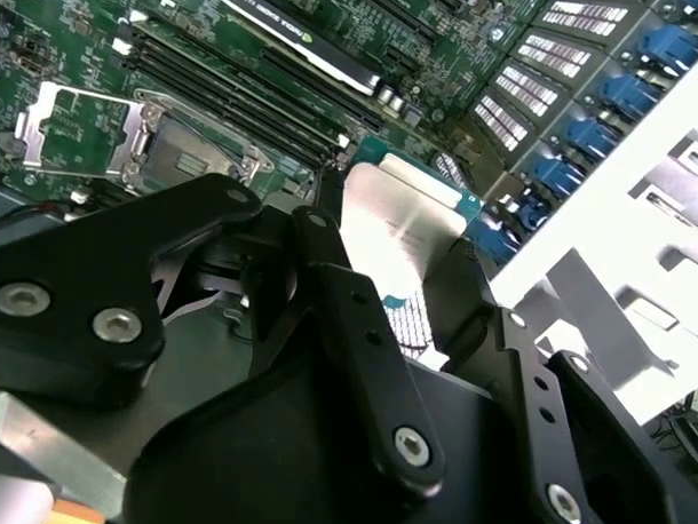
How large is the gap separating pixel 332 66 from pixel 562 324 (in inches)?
10.66

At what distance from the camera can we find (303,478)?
61 mm

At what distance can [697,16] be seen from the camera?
6.59 inches

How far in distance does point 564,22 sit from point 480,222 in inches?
4.61

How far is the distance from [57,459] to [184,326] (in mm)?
285

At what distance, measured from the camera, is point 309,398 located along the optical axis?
7.3 centimetres

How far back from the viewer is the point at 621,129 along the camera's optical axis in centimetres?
17.9

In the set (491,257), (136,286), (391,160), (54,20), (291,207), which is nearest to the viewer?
(136,286)

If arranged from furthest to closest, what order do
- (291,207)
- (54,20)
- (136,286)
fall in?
(54,20) > (291,207) > (136,286)

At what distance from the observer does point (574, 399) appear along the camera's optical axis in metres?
0.106

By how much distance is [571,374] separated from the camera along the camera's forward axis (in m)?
0.109

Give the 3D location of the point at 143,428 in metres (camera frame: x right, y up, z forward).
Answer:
(-0.029, -0.024, 0.064)

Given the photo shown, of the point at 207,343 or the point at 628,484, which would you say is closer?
the point at 628,484

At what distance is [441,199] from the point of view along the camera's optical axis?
5.96 inches

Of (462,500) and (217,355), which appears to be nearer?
(462,500)

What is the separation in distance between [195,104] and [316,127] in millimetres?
81

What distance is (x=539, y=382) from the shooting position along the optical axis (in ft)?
0.316

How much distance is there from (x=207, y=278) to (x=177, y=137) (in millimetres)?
239

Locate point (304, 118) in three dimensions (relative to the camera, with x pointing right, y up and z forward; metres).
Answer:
(-0.029, 0.096, 0.303)

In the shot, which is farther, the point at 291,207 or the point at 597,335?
the point at 597,335

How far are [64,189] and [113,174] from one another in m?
0.052

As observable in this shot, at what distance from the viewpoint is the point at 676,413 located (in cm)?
121.5

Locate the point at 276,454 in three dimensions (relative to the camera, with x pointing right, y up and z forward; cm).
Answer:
(-1.0, -2.7, 6.2)
